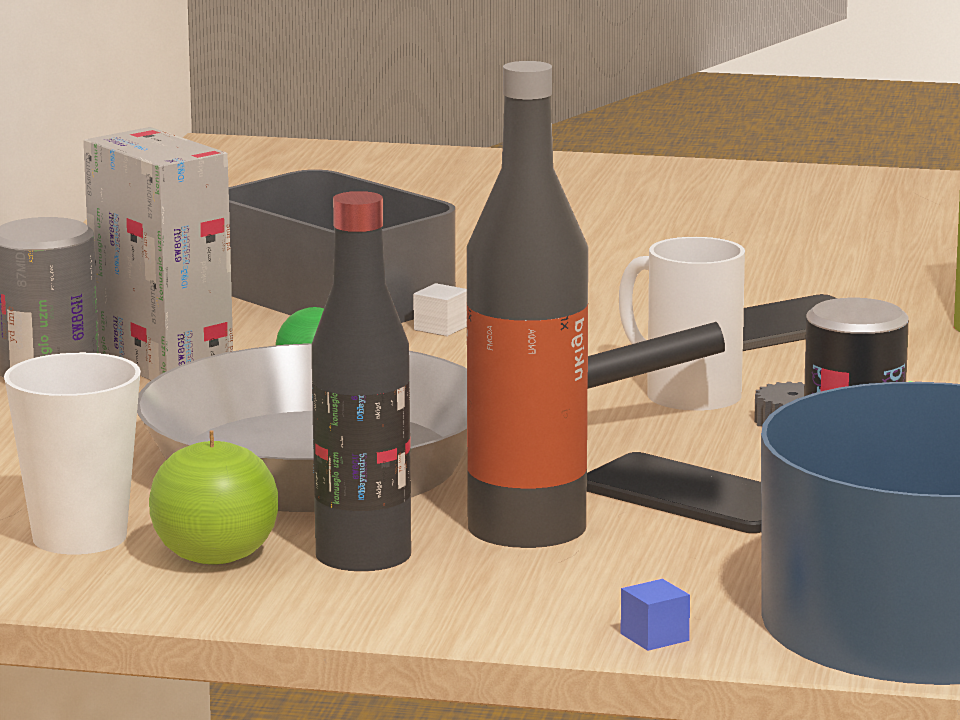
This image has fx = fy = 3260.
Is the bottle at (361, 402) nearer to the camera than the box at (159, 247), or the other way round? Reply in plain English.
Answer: The bottle, I think.
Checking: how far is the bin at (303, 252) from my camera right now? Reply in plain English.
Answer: It's roughly 8.2 feet from the lens.
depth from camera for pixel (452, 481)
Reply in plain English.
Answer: Roughly 7.1 feet from the viewpoint.
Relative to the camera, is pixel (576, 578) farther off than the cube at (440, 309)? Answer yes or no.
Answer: no
